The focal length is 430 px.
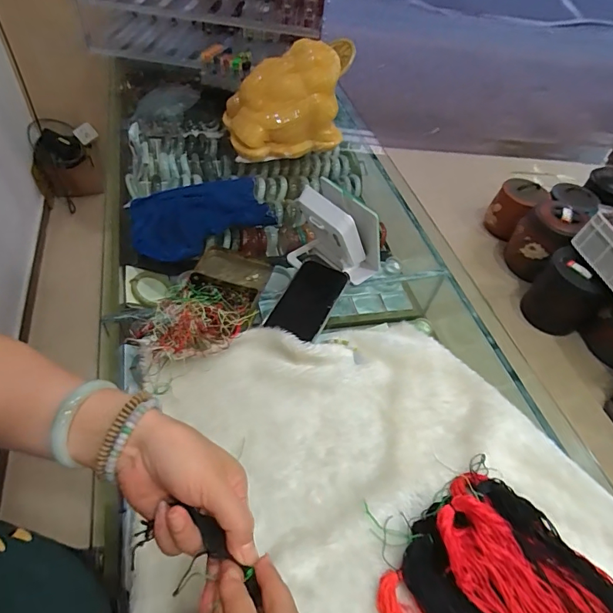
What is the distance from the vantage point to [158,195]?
0.779 m

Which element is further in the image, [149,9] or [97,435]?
[149,9]

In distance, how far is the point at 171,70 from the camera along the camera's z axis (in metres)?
1.179

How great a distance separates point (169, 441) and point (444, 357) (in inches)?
16.51

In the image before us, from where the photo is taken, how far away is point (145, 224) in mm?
747

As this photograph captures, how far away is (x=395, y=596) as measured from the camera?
1.397 feet

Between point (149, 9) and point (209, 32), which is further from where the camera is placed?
point (209, 32)

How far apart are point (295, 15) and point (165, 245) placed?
2.807 ft

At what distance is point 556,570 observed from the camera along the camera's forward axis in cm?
43.8

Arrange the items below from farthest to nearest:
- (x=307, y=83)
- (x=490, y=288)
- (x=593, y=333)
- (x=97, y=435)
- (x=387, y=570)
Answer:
(x=490, y=288)
(x=593, y=333)
(x=307, y=83)
(x=387, y=570)
(x=97, y=435)

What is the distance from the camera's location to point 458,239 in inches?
83.03

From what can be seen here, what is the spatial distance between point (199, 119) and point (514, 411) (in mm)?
976

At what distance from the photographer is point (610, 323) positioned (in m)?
1.672

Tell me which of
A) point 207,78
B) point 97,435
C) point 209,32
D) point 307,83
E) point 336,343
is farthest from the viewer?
point 209,32

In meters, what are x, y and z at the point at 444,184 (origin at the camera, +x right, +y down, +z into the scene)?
(0.743, -0.658, 2.323)

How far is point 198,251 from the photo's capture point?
710 mm

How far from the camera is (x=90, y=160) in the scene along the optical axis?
1.931m

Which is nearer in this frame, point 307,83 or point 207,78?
point 307,83

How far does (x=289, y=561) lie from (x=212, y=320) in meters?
0.293

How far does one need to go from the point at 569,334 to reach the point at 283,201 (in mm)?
1472

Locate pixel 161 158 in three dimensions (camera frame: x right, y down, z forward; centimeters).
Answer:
(-31.3, -31.9, 91.5)

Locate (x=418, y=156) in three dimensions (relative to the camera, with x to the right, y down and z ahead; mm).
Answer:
(600, -804, 2301)

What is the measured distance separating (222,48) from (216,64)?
0.138 feet
